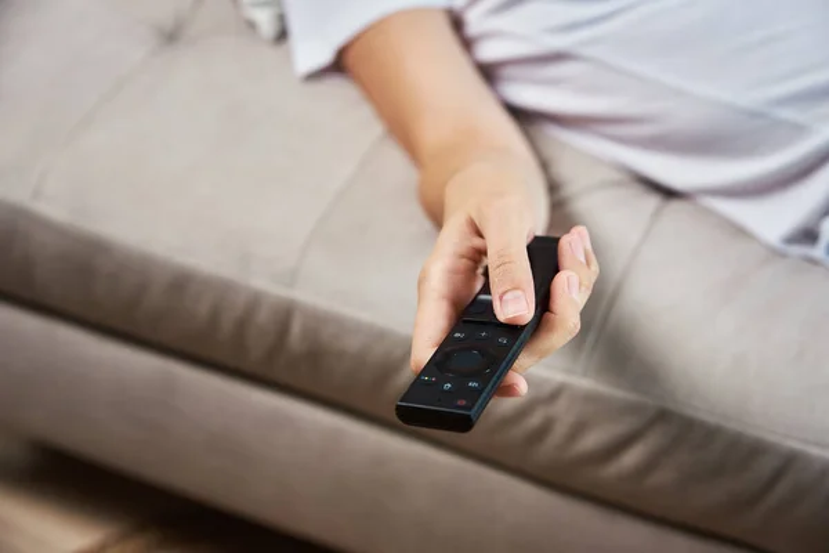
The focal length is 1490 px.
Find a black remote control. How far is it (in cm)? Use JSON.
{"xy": [475, 354], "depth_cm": 78.3}
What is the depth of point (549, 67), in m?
1.025
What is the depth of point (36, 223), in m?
1.033
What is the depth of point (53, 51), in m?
1.116
